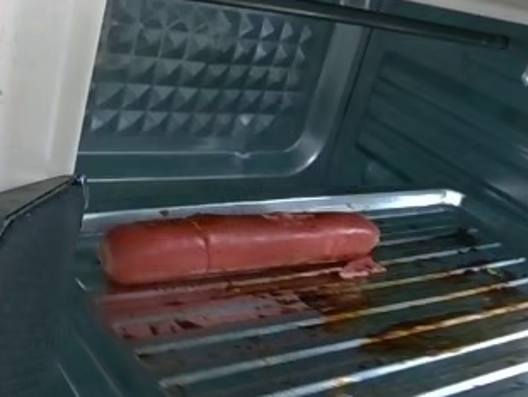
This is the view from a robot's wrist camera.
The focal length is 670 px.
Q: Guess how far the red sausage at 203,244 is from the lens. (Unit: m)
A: About 0.243 metres
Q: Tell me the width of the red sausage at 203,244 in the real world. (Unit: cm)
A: About 2.2 centimetres
